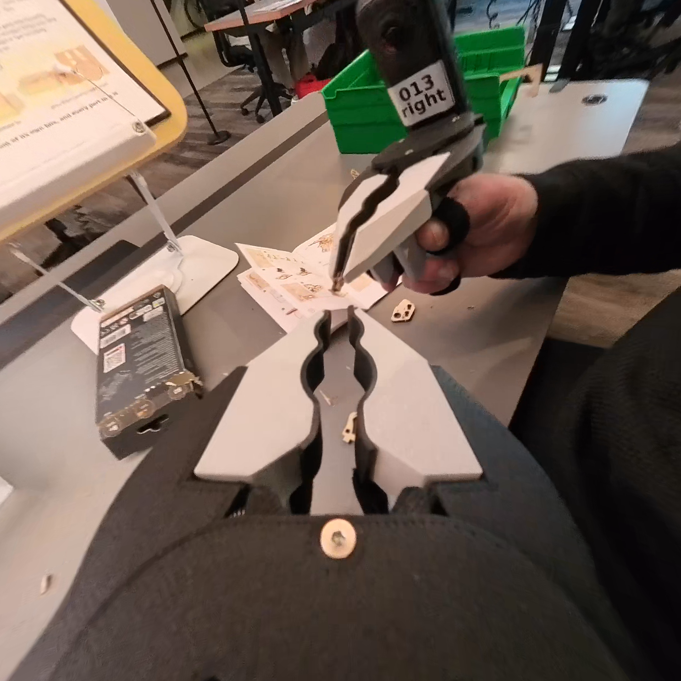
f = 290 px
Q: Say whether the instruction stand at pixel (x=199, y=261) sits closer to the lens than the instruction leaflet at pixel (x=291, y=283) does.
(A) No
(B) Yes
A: (A)
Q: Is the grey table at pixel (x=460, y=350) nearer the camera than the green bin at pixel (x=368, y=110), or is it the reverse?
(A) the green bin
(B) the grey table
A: (B)
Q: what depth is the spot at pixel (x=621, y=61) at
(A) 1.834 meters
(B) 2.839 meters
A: (A)
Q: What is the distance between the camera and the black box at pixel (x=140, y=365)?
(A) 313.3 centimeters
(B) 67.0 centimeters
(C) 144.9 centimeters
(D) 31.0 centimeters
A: (D)
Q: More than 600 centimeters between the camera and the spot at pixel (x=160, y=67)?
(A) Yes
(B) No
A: (B)
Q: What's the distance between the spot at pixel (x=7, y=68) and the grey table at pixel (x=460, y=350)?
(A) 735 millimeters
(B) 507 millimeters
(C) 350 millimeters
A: (B)
